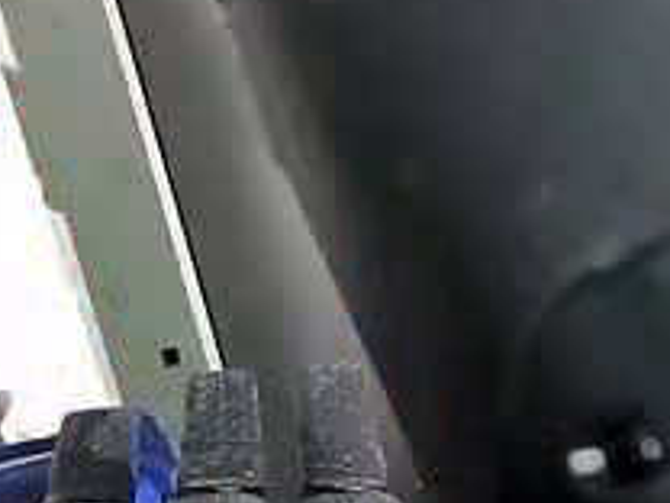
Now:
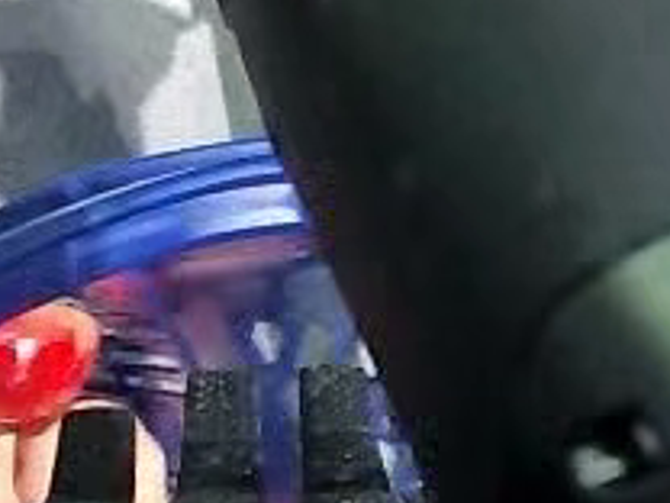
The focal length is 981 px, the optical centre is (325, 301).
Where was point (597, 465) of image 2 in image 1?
on the gripper
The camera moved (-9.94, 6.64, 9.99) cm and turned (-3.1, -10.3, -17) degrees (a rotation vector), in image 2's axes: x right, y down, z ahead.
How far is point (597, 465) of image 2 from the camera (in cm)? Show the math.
In image 1: it moves with the camera, so can't triangulate
Estimated depth ≈ 5.5 cm
